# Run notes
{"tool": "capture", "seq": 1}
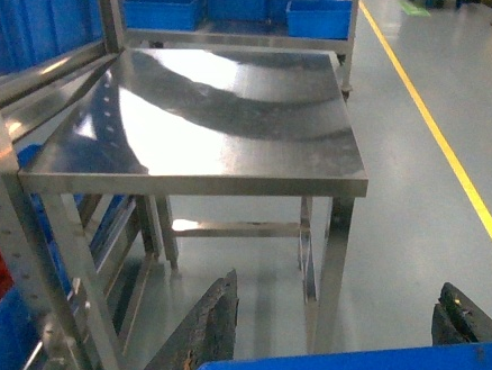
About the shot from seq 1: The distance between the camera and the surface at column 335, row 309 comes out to 0.880 m.
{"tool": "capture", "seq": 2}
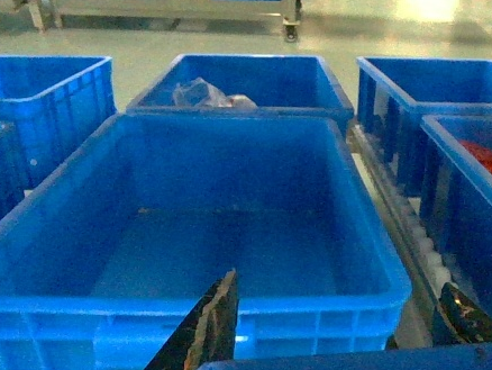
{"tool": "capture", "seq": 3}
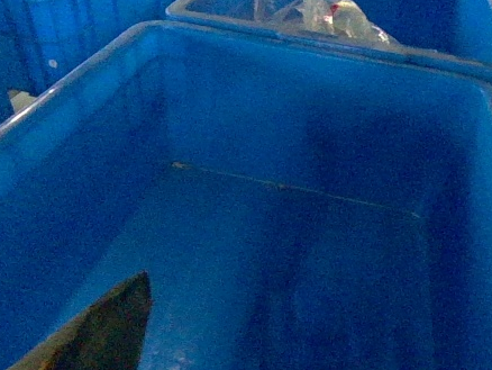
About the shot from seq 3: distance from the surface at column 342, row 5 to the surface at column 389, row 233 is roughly 0.451 m
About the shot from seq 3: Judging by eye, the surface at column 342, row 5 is 0.737 m from the camera.
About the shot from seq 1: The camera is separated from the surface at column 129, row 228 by 1.496 m.
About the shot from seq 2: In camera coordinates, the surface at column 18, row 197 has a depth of 0.673 m.
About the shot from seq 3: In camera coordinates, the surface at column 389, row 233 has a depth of 0.444 m.
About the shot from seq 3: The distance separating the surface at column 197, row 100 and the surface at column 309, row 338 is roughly 0.254 m.
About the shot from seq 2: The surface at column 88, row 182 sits 0.557 m from the camera.
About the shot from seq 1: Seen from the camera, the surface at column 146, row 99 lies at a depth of 0.984 m.
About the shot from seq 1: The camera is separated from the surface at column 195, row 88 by 1.033 m.
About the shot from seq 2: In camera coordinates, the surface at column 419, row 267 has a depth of 0.637 m.
